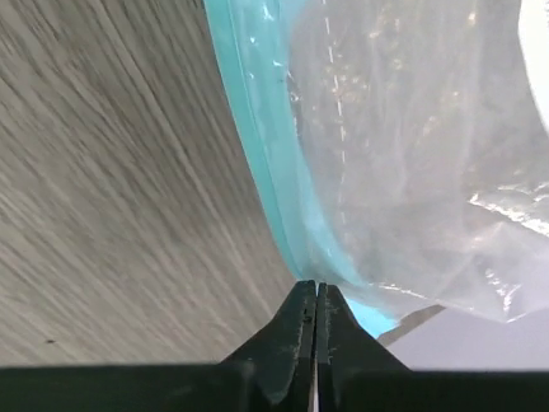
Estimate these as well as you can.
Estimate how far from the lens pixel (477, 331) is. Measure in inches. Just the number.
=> 10.7
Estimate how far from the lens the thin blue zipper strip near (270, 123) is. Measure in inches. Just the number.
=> 6.0
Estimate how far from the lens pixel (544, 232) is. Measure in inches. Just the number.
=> 7.8
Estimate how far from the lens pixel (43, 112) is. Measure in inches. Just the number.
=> 5.3
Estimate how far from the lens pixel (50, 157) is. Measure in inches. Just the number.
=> 5.6
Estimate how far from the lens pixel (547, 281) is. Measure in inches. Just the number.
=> 8.3
